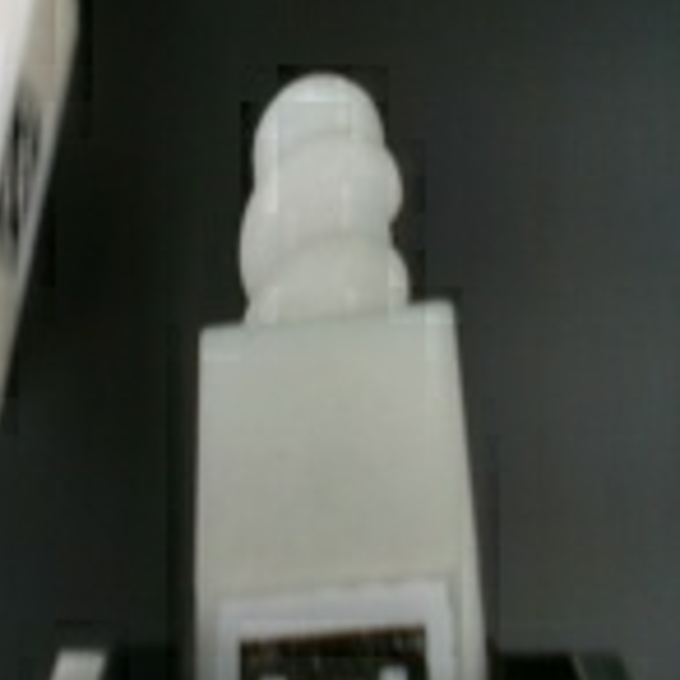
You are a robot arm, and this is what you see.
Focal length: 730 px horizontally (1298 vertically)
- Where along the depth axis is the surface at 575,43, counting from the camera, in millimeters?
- ~191 millimeters
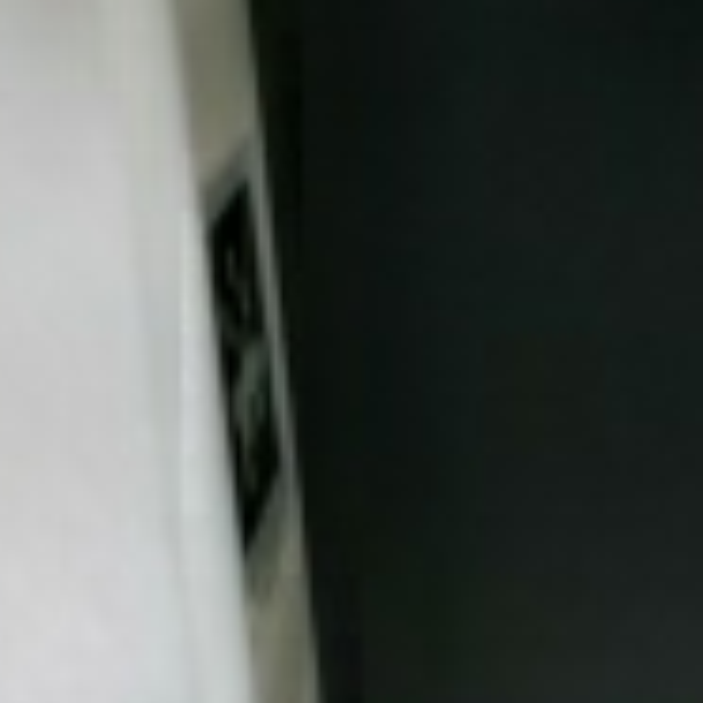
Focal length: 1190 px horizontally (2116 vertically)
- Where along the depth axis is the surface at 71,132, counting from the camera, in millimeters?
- ~147 millimeters
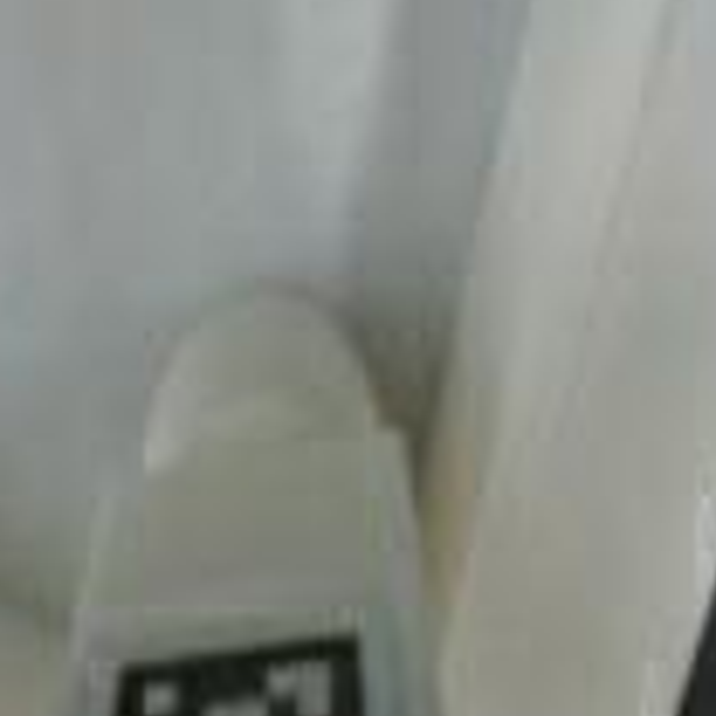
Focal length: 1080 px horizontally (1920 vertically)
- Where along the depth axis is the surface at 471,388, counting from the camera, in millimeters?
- ~128 millimeters
